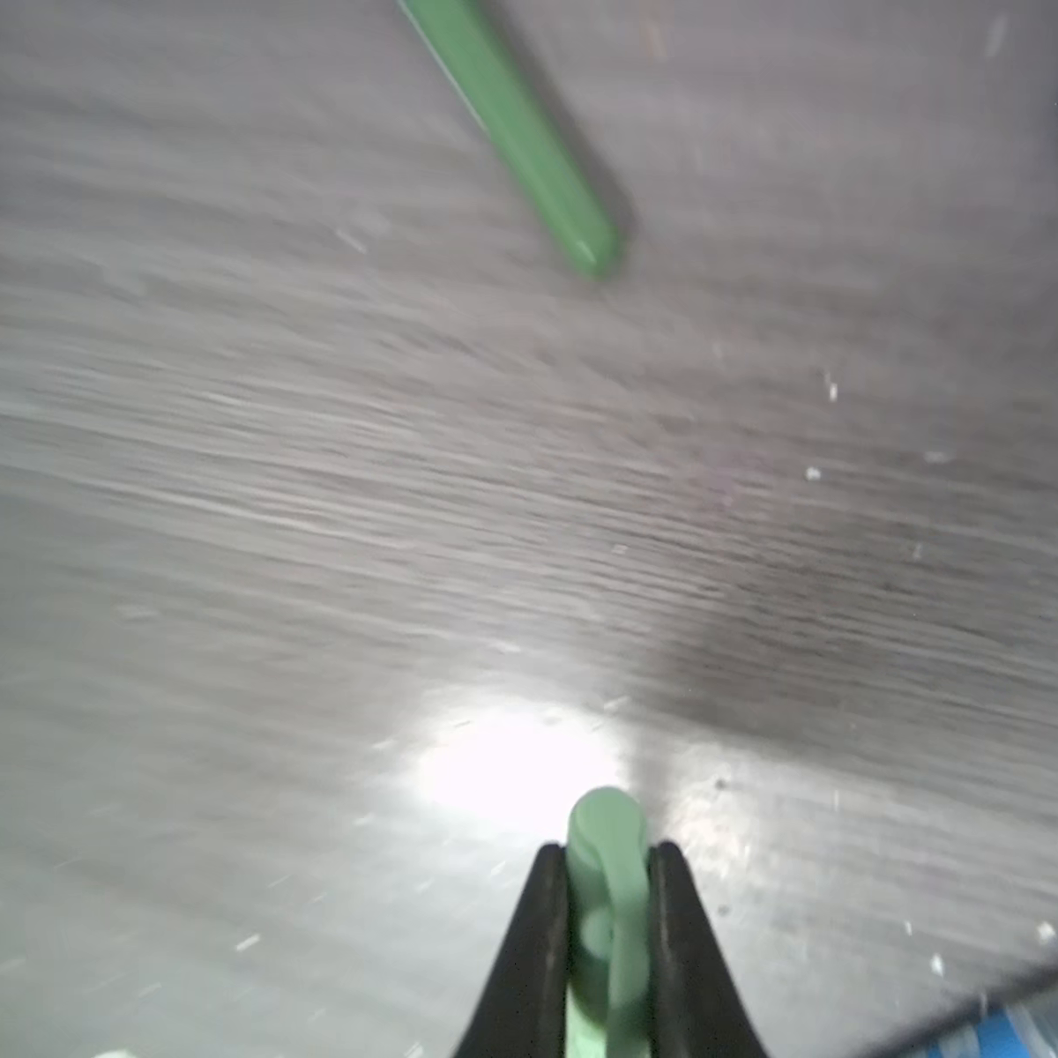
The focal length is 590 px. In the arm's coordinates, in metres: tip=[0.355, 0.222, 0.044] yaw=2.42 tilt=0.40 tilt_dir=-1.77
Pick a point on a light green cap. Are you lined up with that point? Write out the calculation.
Light green cap: at (604, 826)
Where the gripper would land: (601, 873)
Error right in the image ≈ 0.002 m
Error up in the image ≈ 0.013 m
Image right, in the arm's axes = (cos(yaw), sin(yaw)) = (cos(2.42), sin(2.42)) = (-0.751, 0.661)
Image up, in the arm's axes = (-sin(yaw), cos(yaw)) = (-0.661, -0.751)
Move = error right · image right + error up · image up = 0.002 · (-0.751, 0.661) + 0.013 · (-0.661, -0.751) = (-0.010, -0.008) m
Target = tip + move = (0.355, 0.222) + (-0.010, -0.008) = (0.345, 0.214) m
Length of the move = √((-0.010)² + (-0.008)²) = 0.013 m
Lined up (within 0.02 m)? 0.013 < 0.02, so yes
